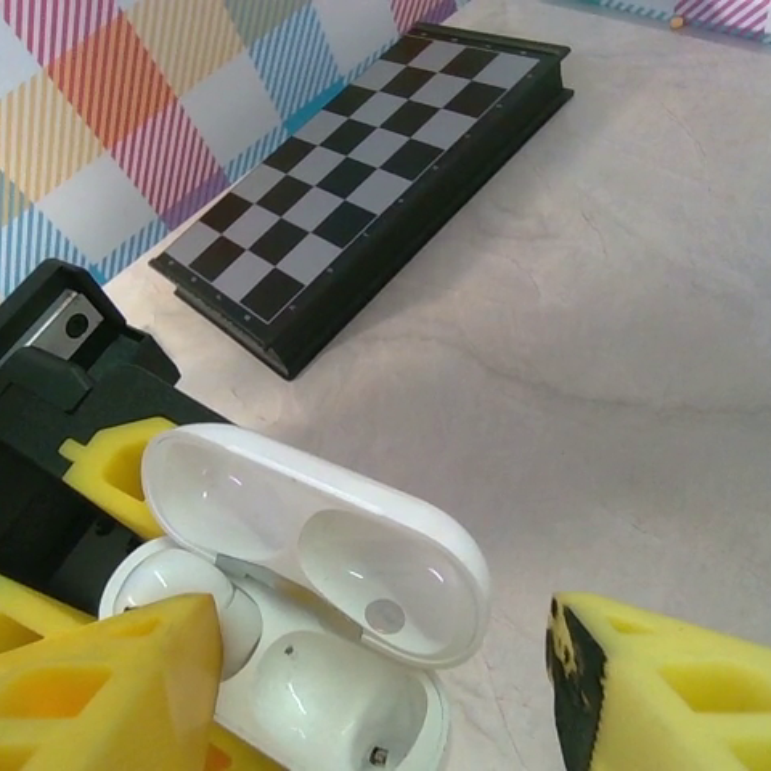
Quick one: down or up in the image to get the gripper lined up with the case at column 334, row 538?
Up

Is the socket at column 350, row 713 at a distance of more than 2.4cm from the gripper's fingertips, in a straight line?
No

